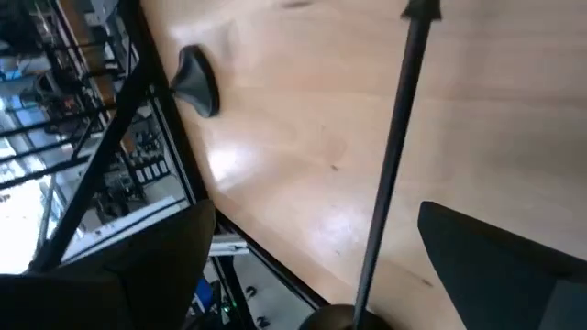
How much deeper does the spot at pixel 254,278 sit in the image than the spot at pixel 246,114?
A: 7.4 inches
B: 3.9 inches
A
Give me the range from the camera to the spot at pixel 554,139.
A: 0.4 inches
B: 3.3 inches
C: 0.8 inches
D: 1.6 inches
B
What distance separates the spot at pixel 356,285 from the camera?
A: 8.2 inches
B: 13.2 inches
A
